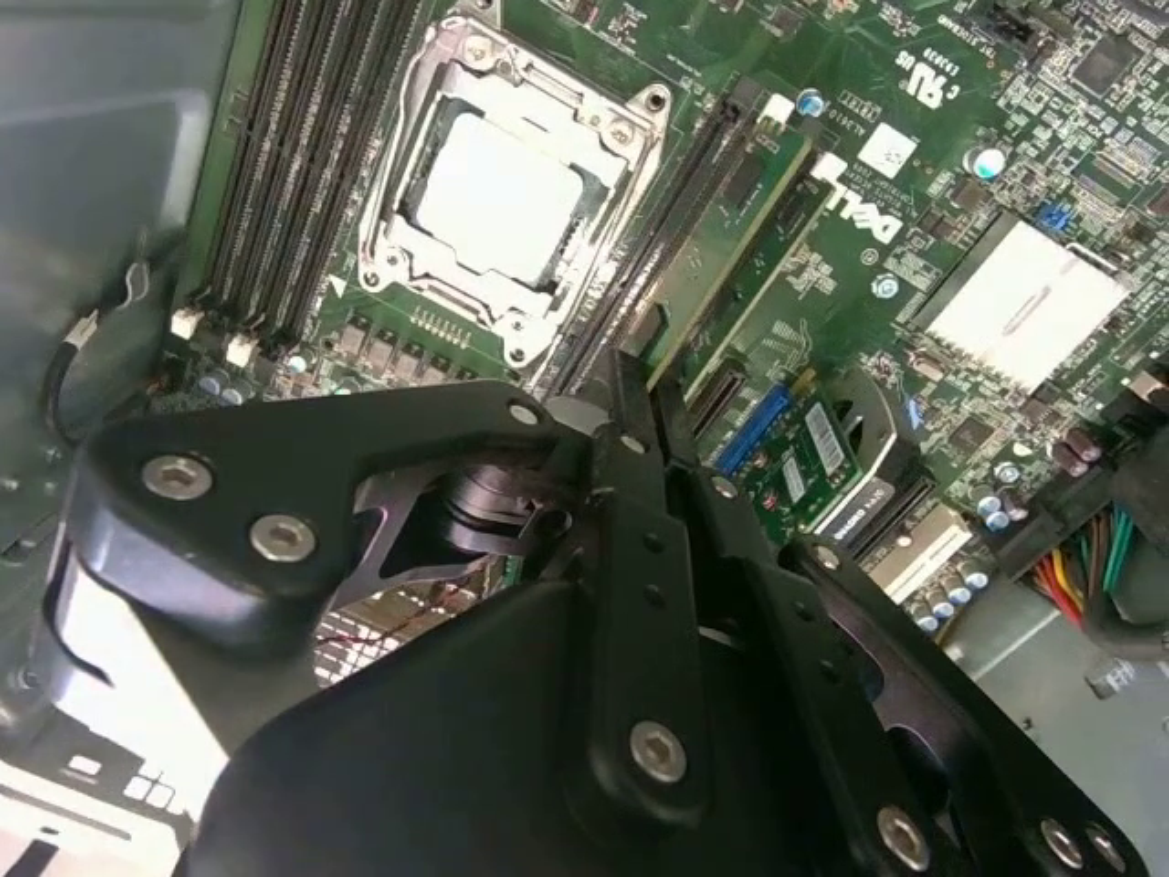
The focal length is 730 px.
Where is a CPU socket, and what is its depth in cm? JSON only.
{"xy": [517, 172], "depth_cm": 21.8}
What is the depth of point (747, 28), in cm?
19.9
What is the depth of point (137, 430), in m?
0.08
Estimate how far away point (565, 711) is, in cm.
7.2
